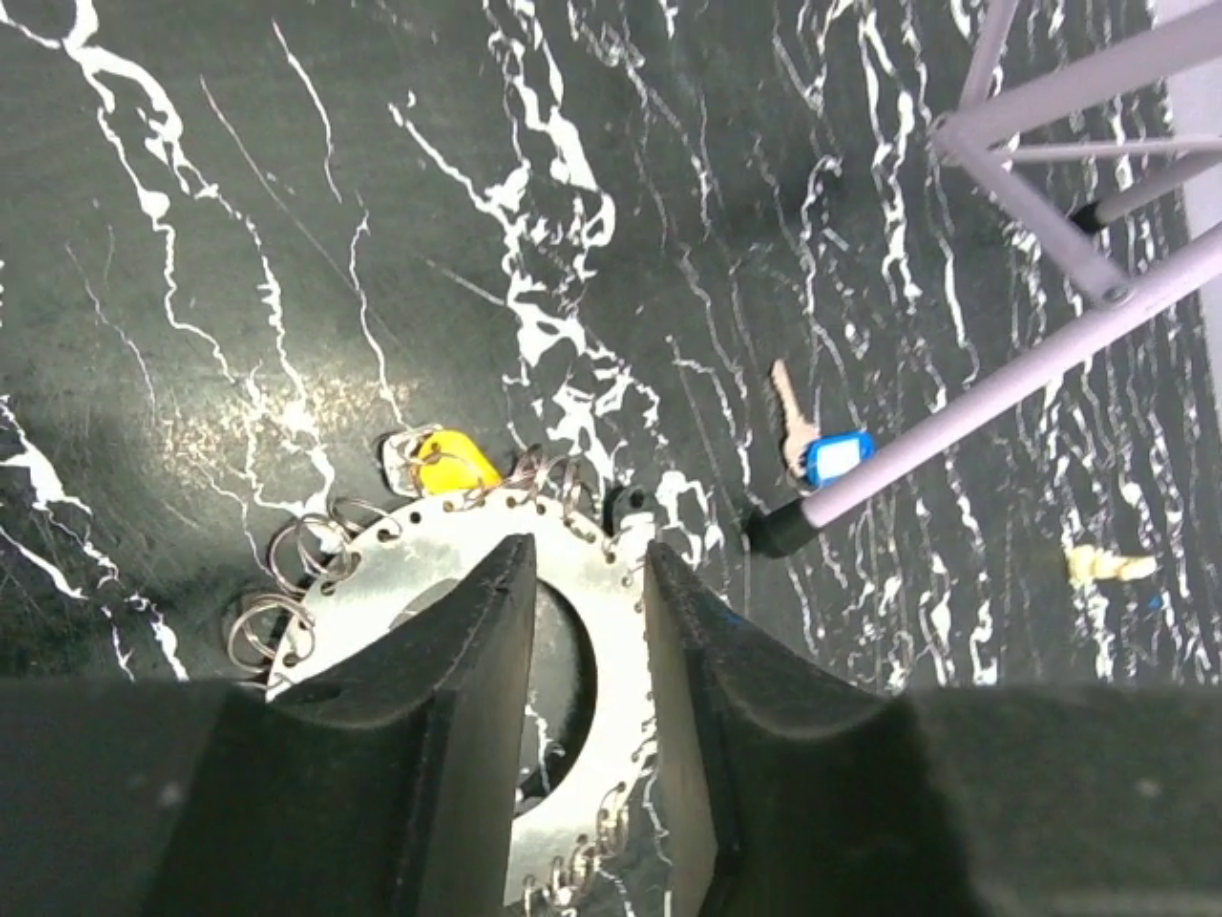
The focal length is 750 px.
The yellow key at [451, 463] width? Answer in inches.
approx. 0.9 in
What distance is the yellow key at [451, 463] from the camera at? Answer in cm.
approx. 24.9 cm
